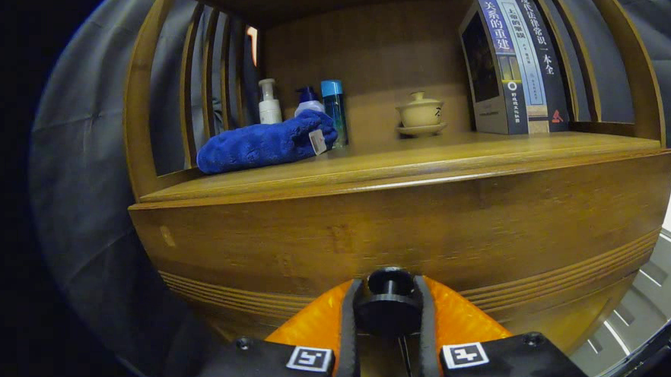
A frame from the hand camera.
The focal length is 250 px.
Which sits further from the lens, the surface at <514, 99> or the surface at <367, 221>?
The surface at <514, 99>, I'd say.
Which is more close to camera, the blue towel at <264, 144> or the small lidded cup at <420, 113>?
Going with the blue towel.
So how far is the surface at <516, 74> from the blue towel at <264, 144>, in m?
The distance is about 0.349 m.
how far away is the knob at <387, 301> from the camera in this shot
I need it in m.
Around 0.116 m.
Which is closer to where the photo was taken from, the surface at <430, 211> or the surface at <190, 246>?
It's the surface at <430, 211>.
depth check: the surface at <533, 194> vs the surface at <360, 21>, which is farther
The more distant is the surface at <360, 21>.
